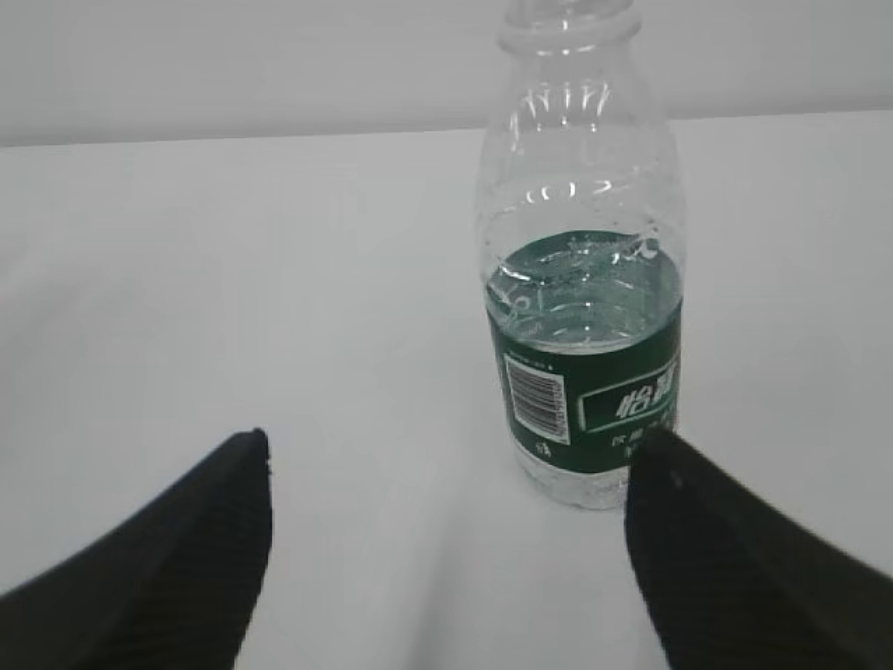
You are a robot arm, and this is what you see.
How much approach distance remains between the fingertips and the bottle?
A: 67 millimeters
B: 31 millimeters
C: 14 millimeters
A: 67 millimeters

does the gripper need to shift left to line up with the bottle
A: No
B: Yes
A: No

